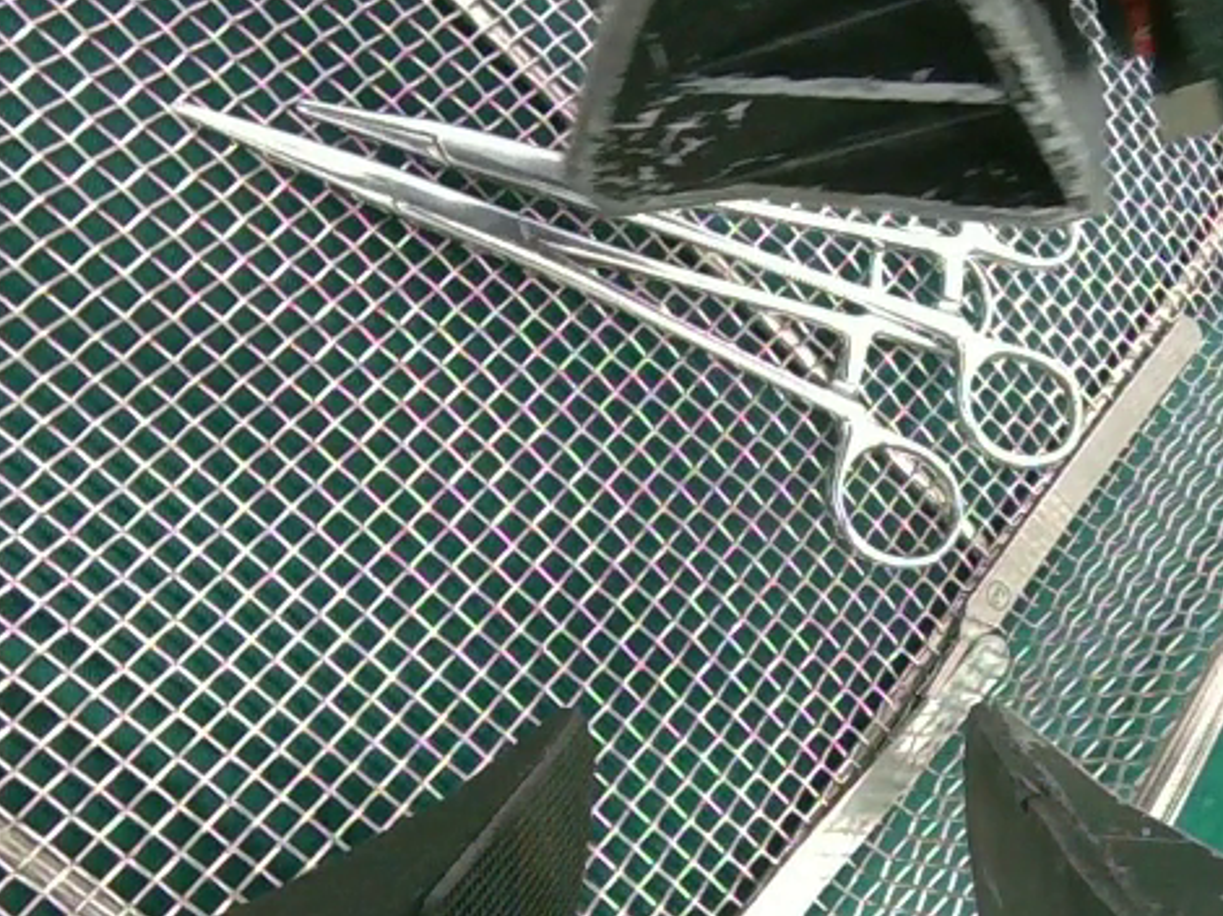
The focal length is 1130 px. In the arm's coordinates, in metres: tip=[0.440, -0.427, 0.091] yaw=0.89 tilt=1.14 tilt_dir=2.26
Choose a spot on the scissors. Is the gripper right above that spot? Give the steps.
Scissors: pixel (519, 238)
Spot straight below the gripper: (641, 765)
Error right in the image ≈ -0.029 m
Error up in the image ≈ 0.096 m
Image right, in the arm's axes = (cos(yaw), sin(yaw)) = (cos(0.89), sin(0.89)) = (0.629, 0.777)
Image up, in the arm's axes = (-sin(yaw), cos(yaw)) = (-0.777, 0.629)
Move = error right × image right + error up × image up = -0.029 × (0.629, 0.777) + 0.096 × (-0.777, 0.629) = (-0.093, 0.038) m
Goal = tip + move = (0.440, -0.427) + (-0.093, 0.038) = (0.347, -0.389) m
Length of the move = √((-0.093)² + 0.038²) = 0.100 m
Lined up (within 0.02 m)? 0.100 ≥ 0.02, so no
